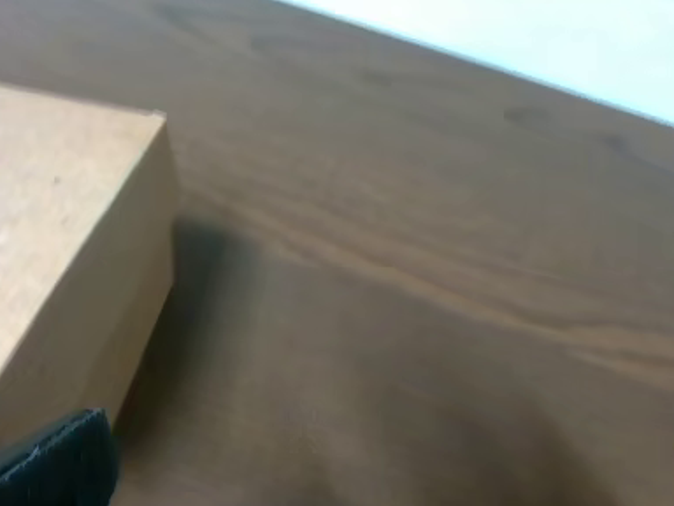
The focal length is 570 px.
The camera's distance to the spot at (653,167) comes out to 47.3 centimetres.
The camera's distance to the spot at (441,378) comes out to 28.4 centimetres.
The camera's distance to the spot at (360,185) comes out to 38.9 centimetres.
The camera's distance to the spot at (299,339) comes out to 28.9 centimetres.
The camera's distance to the spot at (293,289) comes out to 31.3 centimetres.
The camera's distance to the spot at (148,399) comes out to 25.5 centimetres.
